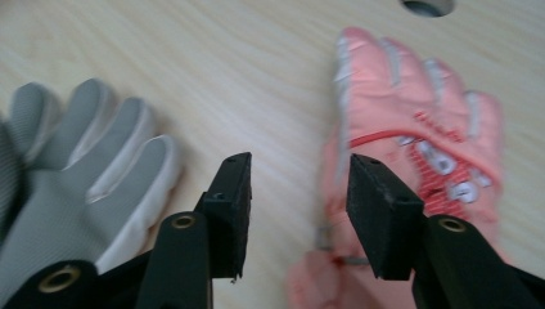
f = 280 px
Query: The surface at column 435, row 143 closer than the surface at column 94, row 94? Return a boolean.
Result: true
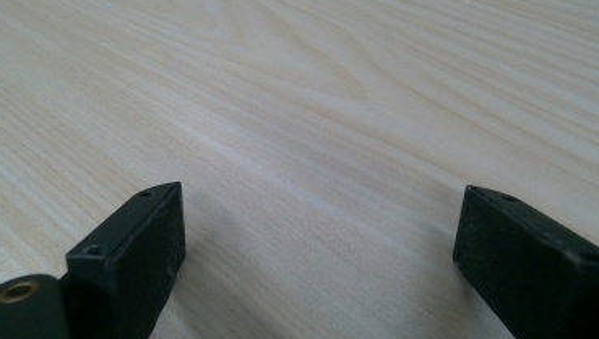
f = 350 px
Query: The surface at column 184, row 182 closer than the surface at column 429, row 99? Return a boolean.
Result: true
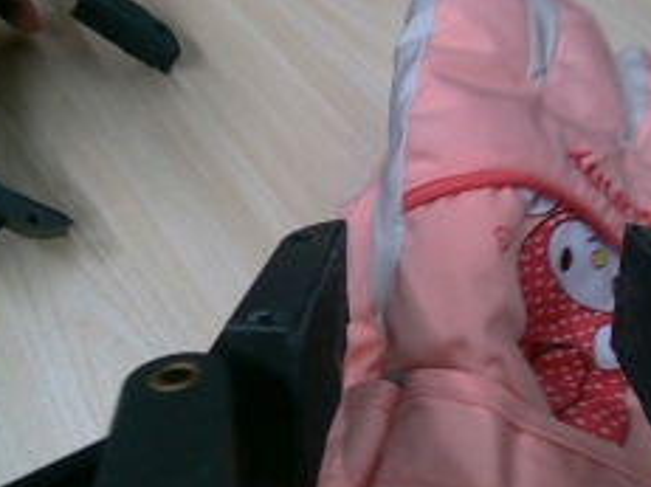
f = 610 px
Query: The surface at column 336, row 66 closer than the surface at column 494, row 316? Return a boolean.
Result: false
